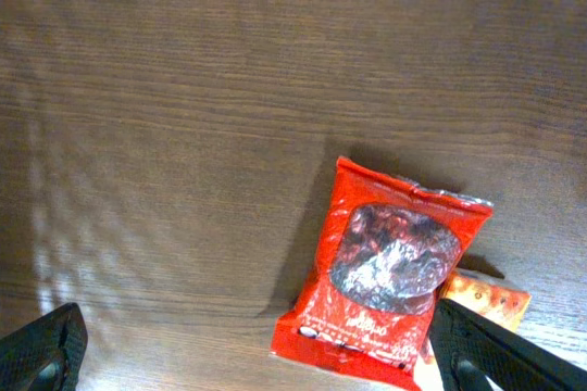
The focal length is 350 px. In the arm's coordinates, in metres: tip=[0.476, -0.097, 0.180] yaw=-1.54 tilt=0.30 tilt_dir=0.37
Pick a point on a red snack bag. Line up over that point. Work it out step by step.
Red snack bag: at (401, 228)
Where the gripper would land: (284, 197)
Gap right in the image ≈ 0.083 m
Gap up in the image ≈ -0.015 m
Image right, in the arm's axes = (cos(yaw), sin(yaw)) = (cos(-1.54), sin(-1.54)) = (0.031, -1.000)
Image up, in the arm's axes = (-sin(yaw), cos(yaw)) = (1.000, 0.031)
Move = gap right * image right + gap up * image up = 0.083 * (0.031, -1.000) + (-0.015) * (1.000, 0.031) = (-0.012, -0.083) m
New position = tip + move = (0.476, -0.097) + (-0.012, -0.083) = (0.464, -0.180) m
Distance to move = sqrt((-0.012)^2 + (-0.083)^2) = 0.084 m
Lined up before moving (within 0.02 m)? 0.084 >= 0.02, so no
